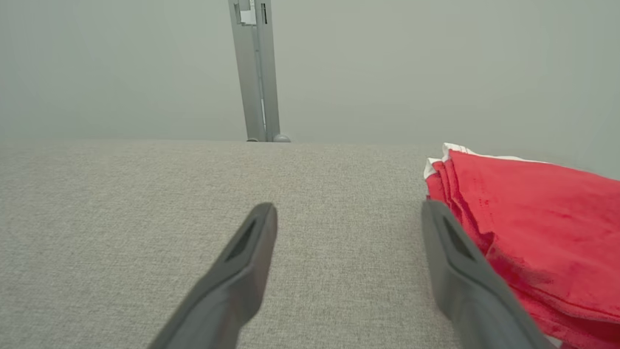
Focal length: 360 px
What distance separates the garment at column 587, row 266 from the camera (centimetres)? About 17.8 cm from the camera.
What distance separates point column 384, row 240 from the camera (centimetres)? About 28.5 cm from the camera.
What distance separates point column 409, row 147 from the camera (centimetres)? About 45.9 cm from the camera.
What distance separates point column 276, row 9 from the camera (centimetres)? About 68.2 cm from the camera.
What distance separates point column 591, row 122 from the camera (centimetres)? About 69.4 cm from the camera.
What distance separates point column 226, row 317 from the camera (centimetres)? About 7.6 cm from the camera.
